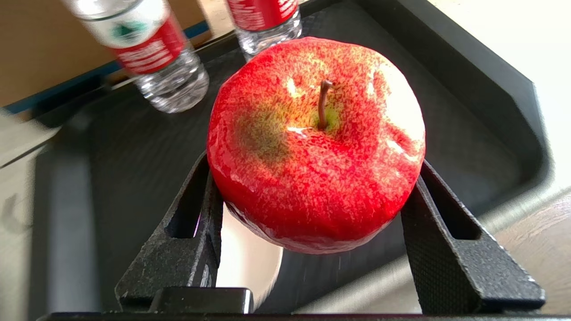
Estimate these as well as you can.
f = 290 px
From the camera, how far is the point at column 341, row 267, in cm? Round it.
Answer: 22 centimetres
Estimate the distance between the camera and the point at column 159, row 213. I need it in cm. Round it.
Answer: 27 centimetres
What's the camera's distance to the point at column 494, row 261, in cm? Round it.
Answer: 7 centimetres
